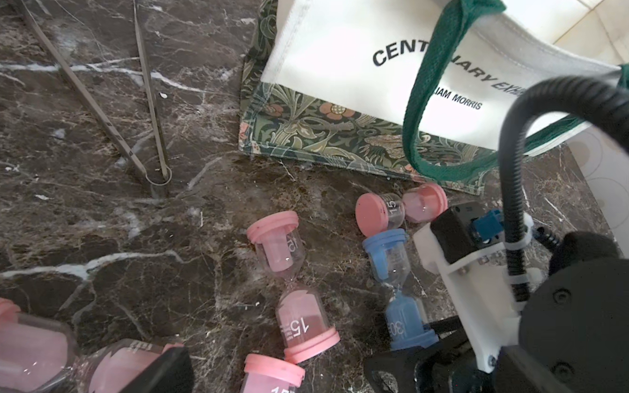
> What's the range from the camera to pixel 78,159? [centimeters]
25.5 centimeters
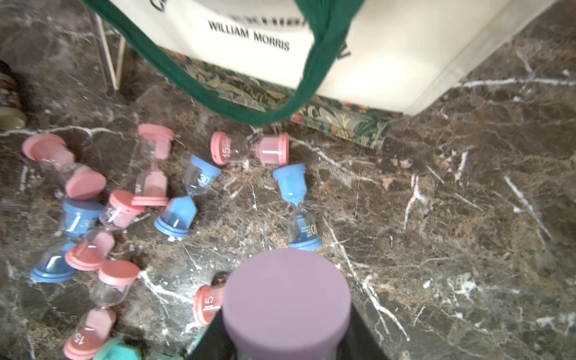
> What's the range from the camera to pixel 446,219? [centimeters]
26.5 centimeters
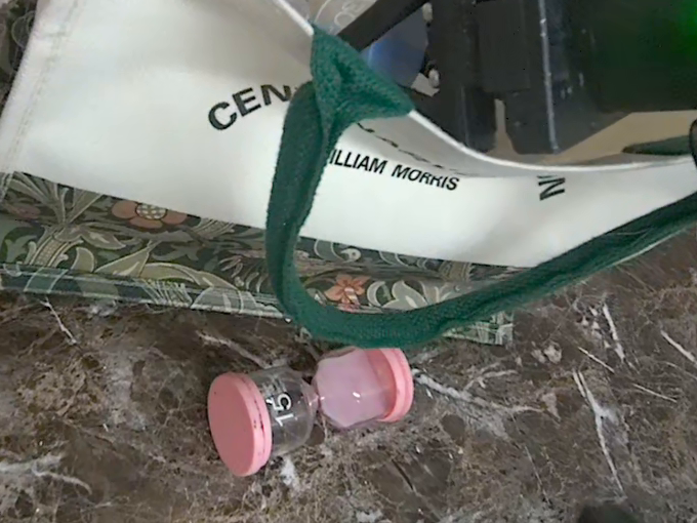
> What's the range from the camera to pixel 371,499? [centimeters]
38.1 centimeters
